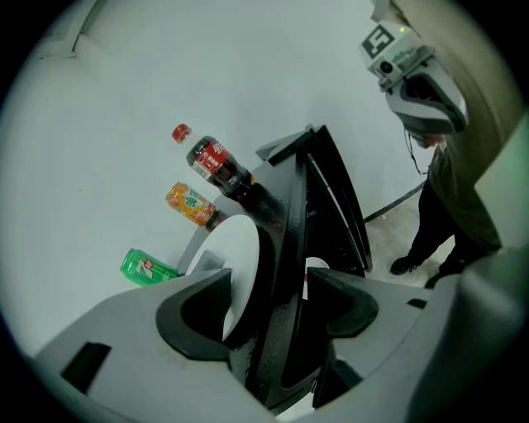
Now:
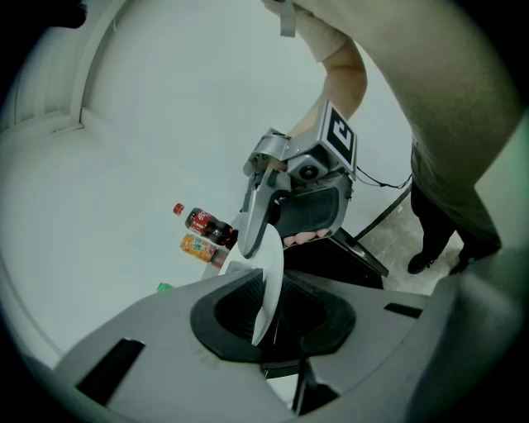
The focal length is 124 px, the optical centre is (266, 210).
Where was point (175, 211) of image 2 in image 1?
[176, 135]
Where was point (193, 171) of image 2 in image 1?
[195, 116]
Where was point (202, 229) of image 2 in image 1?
[216, 168]
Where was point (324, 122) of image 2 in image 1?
moved
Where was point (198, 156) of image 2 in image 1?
[206, 100]
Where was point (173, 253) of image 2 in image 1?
[153, 210]
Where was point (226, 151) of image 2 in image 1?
[243, 101]
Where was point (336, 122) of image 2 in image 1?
moved
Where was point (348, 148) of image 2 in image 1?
moved
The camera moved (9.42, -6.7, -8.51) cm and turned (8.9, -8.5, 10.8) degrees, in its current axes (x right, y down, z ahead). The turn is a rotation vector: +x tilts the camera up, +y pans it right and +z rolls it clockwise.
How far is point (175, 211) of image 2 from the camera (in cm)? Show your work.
In image 1: (176, 135)
Lens distortion: too large to triangulate
Depth by eye: about 26.7 cm
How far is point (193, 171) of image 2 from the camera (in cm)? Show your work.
In image 1: (195, 116)
Lens distortion: too large to triangulate
Depth by eye: about 63.6 cm
